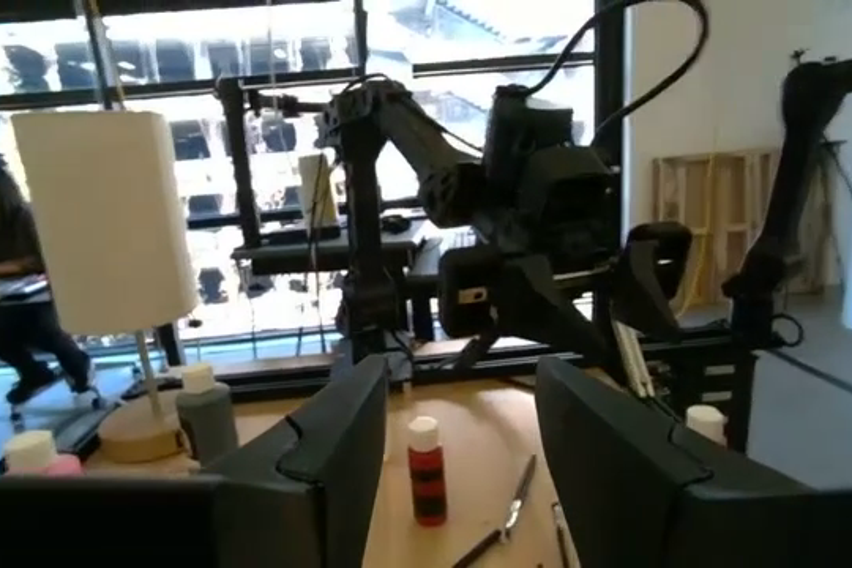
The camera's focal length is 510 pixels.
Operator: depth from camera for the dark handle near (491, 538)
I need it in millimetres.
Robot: 451 millimetres
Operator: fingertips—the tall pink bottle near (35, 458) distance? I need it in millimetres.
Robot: 378 millimetres
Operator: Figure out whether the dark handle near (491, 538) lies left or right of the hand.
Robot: right
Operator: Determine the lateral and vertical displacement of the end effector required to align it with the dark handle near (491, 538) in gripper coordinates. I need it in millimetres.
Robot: right: 58 millimetres, down: 307 millimetres
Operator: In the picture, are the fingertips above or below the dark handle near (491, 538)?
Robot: above
